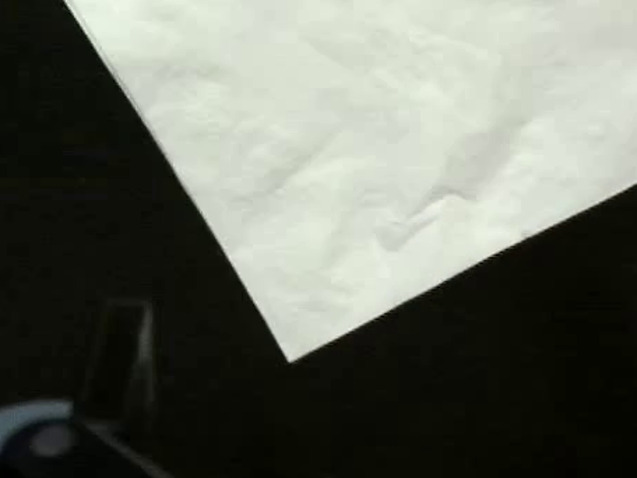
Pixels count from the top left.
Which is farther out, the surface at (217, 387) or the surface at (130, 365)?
I think the surface at (217, 387).
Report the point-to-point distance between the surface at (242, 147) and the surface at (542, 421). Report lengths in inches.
approx 5.8 in
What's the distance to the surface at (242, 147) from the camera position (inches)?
Maybe 13.6 in.
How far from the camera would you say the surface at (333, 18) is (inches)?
Roughly 13.2 in from the viewpoint.
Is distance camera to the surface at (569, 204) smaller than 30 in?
yep
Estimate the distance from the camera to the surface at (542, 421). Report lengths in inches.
Depth: 15.0 in.
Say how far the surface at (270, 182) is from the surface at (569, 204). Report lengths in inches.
I get 4.0 in.
